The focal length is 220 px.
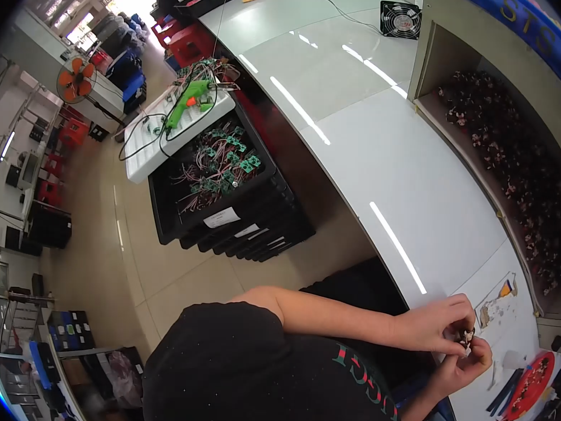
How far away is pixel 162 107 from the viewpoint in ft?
1.795

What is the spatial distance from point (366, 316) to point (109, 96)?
2.580 m

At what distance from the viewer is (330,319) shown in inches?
10.66

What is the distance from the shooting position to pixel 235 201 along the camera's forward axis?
0.449m

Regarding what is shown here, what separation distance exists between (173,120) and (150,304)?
1.372 metres

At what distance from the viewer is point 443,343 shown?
0.625 ft

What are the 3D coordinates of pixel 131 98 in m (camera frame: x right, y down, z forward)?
(-1.663, -1.253, 1.802)

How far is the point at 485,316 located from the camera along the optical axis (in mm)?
211

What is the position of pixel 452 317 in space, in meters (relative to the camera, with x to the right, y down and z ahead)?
(0.217, 0.134, 0.190)

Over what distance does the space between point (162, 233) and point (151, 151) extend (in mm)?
232

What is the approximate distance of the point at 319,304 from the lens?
11.51 inches

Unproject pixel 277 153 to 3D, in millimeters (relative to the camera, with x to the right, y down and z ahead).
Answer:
(-17, -300, 1136)

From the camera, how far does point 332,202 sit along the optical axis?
992mm

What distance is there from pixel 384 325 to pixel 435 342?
0.081 metres

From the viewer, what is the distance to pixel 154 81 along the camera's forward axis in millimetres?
1819

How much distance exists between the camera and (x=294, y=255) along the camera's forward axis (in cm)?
105.0

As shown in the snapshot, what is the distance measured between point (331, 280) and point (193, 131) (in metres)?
0.485
